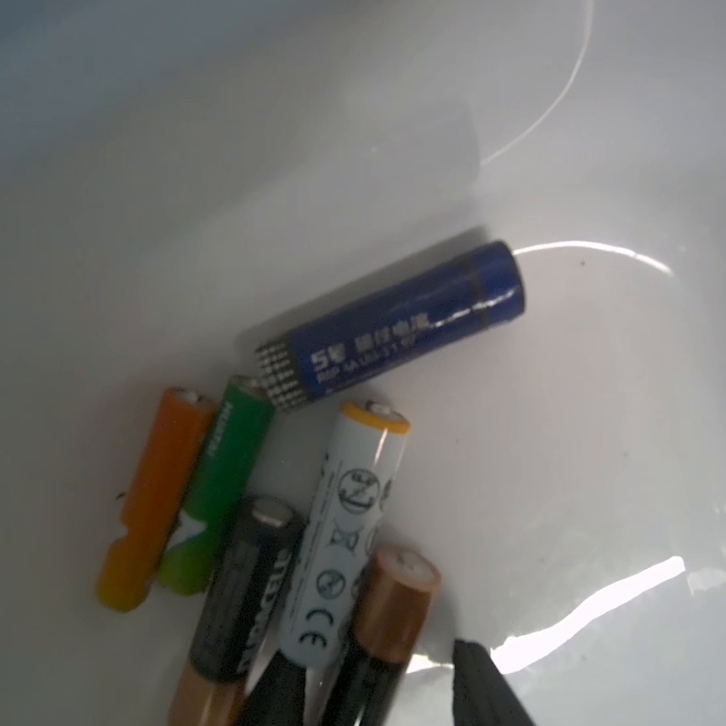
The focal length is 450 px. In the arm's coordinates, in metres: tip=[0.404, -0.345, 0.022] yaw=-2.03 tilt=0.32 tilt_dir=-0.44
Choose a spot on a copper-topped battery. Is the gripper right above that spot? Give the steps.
Copper-topped battery: pixel (387, 613)
Spot straight below the gripper: (382, 641)
Offset right in the picture ≈ 0.002 m
Offset up in the picture ≈ 0.012 m
Picture right, in the arm's axes = (cos(yaw), sin(yaw)) = (cos(-2.03), sin(-2.03)) = (-0.443, -0.896)
Picture up, in the arm's axes = (-sin(yaw), cos(yaw)) = (0.896, -0.443)
Move = offset right × picture right + offset up × picture up = 0.002 × (-0.443, -0.896) + 0.012 × (0.896, -0.443) = (0.010, -0.007) m
Goal = tip + move = (0.404, -0.345) + (0.010, -0.007) = (0.414, -0.352) m
Distance to move = √(0.010² + (-0.007)²) = 0.012 m
Lined up (within 0.02 m)? 0.012 < 0.02, so yes
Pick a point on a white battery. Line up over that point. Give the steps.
White battery: pixel (348, 525)
Spot straight below the gripper: (382, 641)
Offset right in the picture ≈ -0.006 m
Offset up in the picture ≈ 0.028 m
Picture right, in the arm's axes = (cos(yaw), sin(yaw)) = (cos(-2.03), sin(-2.03)) = (-0.443, -0.896)
Picture up, in the arm's axes = (-sin(yaw), cos(yaw)) = (0.896, -0.443)
Move = offset right × picture right + offset up × picture up = -0.006 × (-0.443, -0.896) + 0.028 × (0.896, -0.443) = (0.028, -0.007) m
Goal = tip + move = (0.404, -0.345) + (0.028, -0.007) = (0.432, -0.352) m
Distance to move = √(0.028² + (-0.007)²) = 0.029 m
Lined up before moving (within 0.02 m)? 0.029 ≥ 0.02, so no
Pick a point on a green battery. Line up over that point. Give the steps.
Green battery: pixel (224, 482)
Spot straight below the gripper: (382, 641)
Offset right in the picture ≈ -0.030 m
Offset up in the picture ≈ 0.034 m
Picture right, in the arm's axes = (cos(yaw), sin(yaw)) = (cos(-2.03), sin(-2.03)) = (-0.443, -0.896)
Picture up, in the arm's axes = (-sin(yaw), cos(yaw)) = (0.896, -0.443)
Move = offset right × picture right + offset up × picture up = -0.030 × (-0.443, -0.896) + 0.034 × (0.896, -0.443) = (0.044, 0.012) m
Goal = tip + move = (0.404, -0.345) + (0.044, 0.012) = (0.448, -0.333) m
Distance to move = √(0.044² + 0.012²) = 0.046 m
Lined up before moving (within 0.02 m)? 0.046 ≥ 0.02, so no
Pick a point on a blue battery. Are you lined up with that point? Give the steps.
Blue battery: pixel (397, 322)
Spot straight below the gripper: (382, 641)
Offset right in the picture ≈ 0.003 m
Offset up in the picture ≈ 0.063 m
Picture right, in the arm's axes = (cos(yaw), sin(yaw)) = (cos(-2.03), sin(-2.03)) = (-0.443, -0.896)
Picture up, in the arm's axes = (-sin(yaw), cos(yaw)) = (0.896, -0.443)
Move = offset right × picture right + offset up × picture up = 0.003 × (-0.443, -0.896) + 0.063 × (0.896, -0.443) = (0.055, -0.031) m
Goal = tip + move = (0.404, -0.345) + (0.055, -0.031) = (0.459, -0.376) m
Distance to move = √(0.055² + (-0.031)²) = 0.063 m
Lined up (within 0.02 m)? 0.063 ≥ 0.02, so no
